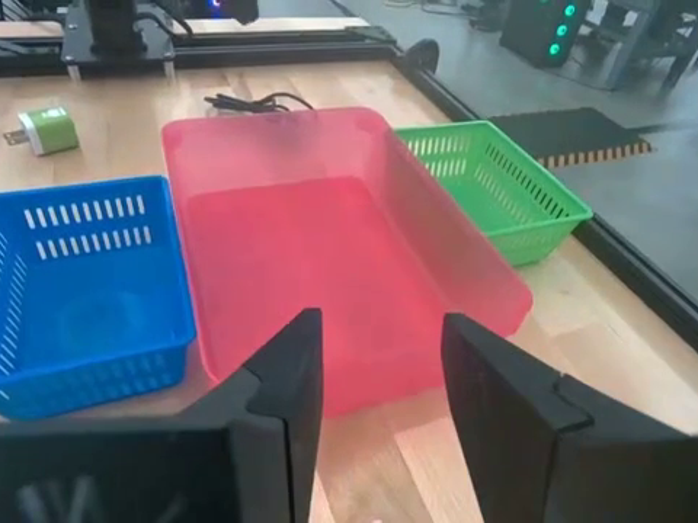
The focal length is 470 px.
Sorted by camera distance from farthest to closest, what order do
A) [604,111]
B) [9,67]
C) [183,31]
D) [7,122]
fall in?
1. [604,111]
2. [183,31]
3. [9,67]
4. [7,122]

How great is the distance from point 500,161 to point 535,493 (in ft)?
1.365

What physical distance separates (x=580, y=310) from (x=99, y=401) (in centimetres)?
33.7

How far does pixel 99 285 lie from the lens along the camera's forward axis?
32.6 cm

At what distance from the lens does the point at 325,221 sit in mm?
411

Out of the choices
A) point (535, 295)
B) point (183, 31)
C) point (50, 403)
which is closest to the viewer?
point (50, 403)

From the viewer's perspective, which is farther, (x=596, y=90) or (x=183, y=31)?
(x=596, y=90)

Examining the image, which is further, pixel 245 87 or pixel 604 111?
pixel 604 111

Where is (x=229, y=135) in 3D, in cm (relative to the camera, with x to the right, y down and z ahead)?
(-10.1, -10.6, 39.5)

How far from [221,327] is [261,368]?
25.4 cm

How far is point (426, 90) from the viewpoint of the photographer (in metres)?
0.626

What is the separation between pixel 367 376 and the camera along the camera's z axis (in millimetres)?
248

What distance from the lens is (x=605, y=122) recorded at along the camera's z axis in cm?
275.5

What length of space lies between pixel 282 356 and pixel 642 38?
3.847 m

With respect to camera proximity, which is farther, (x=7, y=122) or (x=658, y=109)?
(x=658, y=109)

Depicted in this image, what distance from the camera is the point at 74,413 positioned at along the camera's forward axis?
0.256 m

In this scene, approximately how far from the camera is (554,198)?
392mm

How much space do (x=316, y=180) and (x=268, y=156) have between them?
0.179ft

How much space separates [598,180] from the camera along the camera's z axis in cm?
226.1

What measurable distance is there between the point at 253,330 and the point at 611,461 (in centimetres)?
28.5

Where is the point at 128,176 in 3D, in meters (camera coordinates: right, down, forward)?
(-0.201, -0.078, 0.427)

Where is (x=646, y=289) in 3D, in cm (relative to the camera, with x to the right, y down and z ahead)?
(23.8, 2.3, 37.4)

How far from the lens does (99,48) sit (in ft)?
1.841
